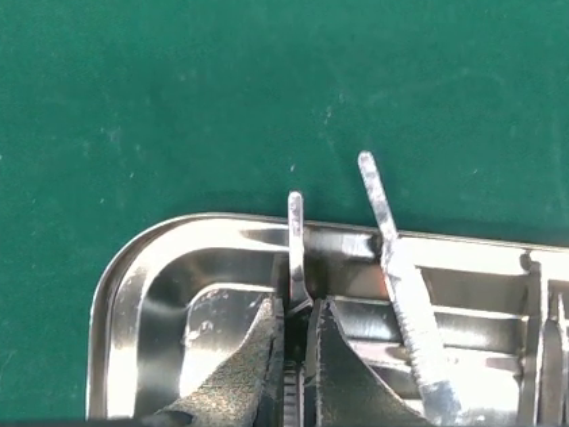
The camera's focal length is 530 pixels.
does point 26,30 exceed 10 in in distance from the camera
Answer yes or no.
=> no
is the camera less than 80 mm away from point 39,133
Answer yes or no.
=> no
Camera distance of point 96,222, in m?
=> 0.154 m
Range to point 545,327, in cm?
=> 13.9 cm
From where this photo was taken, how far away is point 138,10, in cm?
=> 14.5 cm
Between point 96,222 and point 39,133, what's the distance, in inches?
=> 1.1 in
